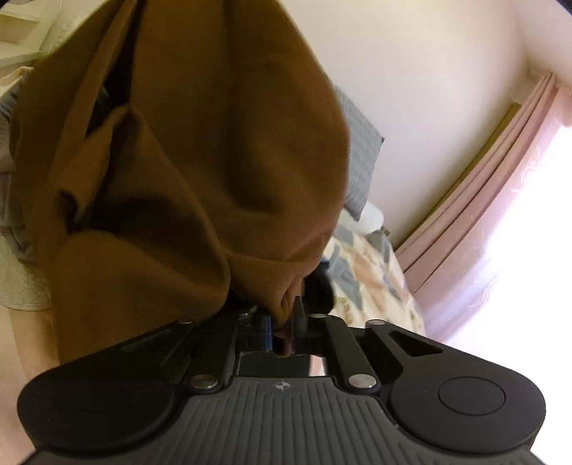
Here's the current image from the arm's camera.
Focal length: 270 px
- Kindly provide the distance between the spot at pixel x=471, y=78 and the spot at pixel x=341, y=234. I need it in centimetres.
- roughly 130.4 cm
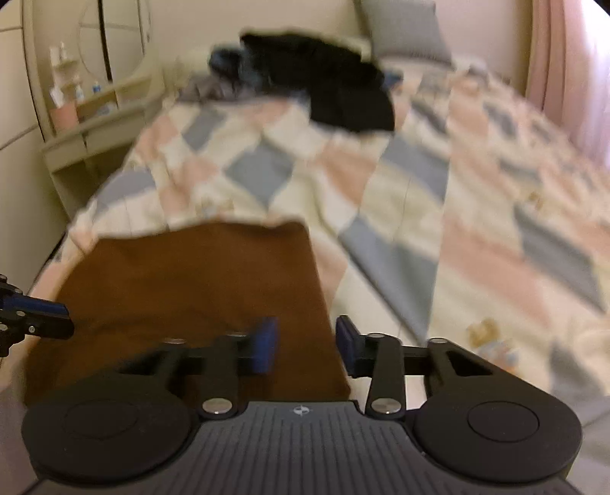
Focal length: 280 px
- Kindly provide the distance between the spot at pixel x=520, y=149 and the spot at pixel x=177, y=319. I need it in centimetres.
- roughly 76.6 cm
